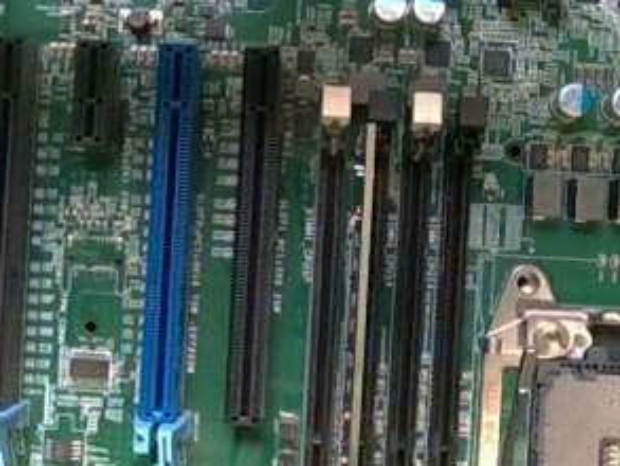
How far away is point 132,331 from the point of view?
207 millimetres

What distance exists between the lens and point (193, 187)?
20.6cm

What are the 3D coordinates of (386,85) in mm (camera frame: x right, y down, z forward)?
(19, -37, 207)

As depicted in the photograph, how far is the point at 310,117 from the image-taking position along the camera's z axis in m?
0.207

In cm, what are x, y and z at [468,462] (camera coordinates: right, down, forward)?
(3.9, 5.6, 20.7)

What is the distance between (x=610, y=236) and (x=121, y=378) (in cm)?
12.6

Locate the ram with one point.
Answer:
(365, 333)

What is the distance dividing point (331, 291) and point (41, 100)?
0.284ft

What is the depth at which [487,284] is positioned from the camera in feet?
0.682

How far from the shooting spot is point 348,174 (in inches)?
8.07

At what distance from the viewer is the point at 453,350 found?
20.5cm

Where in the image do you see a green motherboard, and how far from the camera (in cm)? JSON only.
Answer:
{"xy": [89, 100], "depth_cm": 19.9}

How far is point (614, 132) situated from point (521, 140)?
2.3 centimetres

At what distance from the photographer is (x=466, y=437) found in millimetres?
207

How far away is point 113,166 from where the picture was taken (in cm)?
20.7

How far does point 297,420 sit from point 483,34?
0.349ft
